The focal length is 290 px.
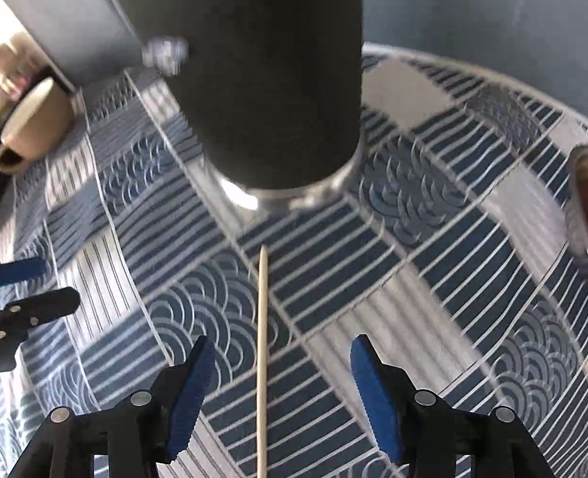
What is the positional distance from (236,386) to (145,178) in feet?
0.56

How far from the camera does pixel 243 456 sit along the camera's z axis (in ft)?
0.42

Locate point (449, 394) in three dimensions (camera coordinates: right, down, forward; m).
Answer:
(0.088, 0.083, 0.128)

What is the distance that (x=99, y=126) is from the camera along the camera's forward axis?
25.8 cm

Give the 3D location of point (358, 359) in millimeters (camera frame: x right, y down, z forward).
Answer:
(24, 44, 99)

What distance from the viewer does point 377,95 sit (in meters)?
0.22

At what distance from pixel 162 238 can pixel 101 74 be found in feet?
1.08

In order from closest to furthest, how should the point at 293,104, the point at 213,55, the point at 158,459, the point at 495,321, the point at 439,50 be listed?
the point at 158,459 < the point at 213,55 < the point at 293,104 < the point at 495,321 < the point at 439,50

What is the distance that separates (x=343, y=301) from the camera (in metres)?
0.16

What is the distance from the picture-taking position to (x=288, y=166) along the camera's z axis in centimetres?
15.7

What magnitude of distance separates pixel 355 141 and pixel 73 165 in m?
0.28

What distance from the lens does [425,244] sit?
0.16 meters

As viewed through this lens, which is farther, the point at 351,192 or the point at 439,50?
the point at 439,50

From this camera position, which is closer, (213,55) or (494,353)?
(213,55)

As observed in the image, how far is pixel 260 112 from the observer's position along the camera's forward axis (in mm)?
118

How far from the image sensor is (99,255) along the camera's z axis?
0.19 m

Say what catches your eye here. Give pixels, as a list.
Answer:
- grey padded wall [517, 10]

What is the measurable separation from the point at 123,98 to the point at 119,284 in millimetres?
234
